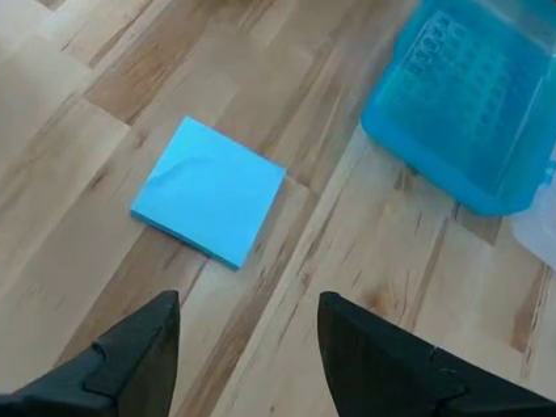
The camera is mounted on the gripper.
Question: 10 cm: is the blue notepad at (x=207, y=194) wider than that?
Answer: no

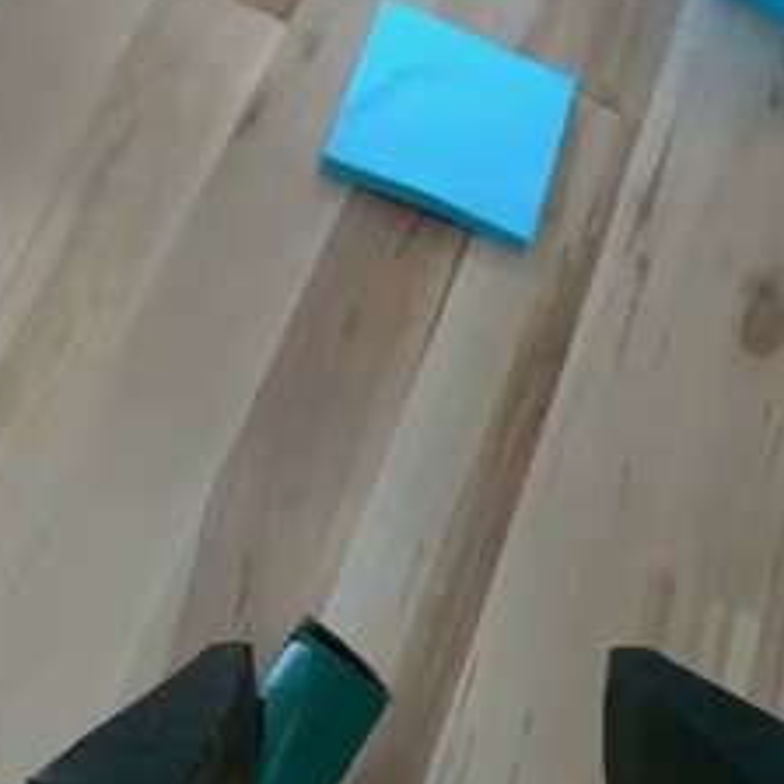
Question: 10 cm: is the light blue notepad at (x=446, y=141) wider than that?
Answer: no

